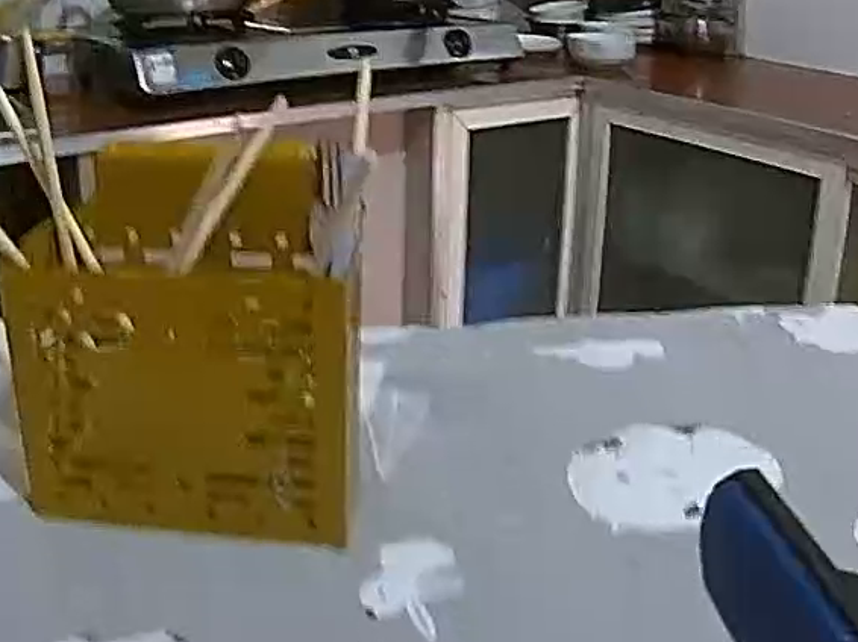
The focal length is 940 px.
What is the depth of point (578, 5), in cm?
212.5
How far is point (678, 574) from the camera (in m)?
0.365
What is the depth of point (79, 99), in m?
1.465
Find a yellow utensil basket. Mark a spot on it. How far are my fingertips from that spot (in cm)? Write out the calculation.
Where the fingertips would meet: at (322, 462), depth ≈ 12.9 cm
Yellow utensil basket: at (172, 403), depth ≈ 39.6 cm
Forward = object depth − fingertip depth = 39.6 − 12.9 = 26.7 cm
Right of the fingertips ≈ -6.3 cm
Down from the fingertips ≈ 4.9 cm
Total distance = √(forward² + right² + down²) = √(26.7² + (-6.3)² + 4.9²) = 27.9 cm
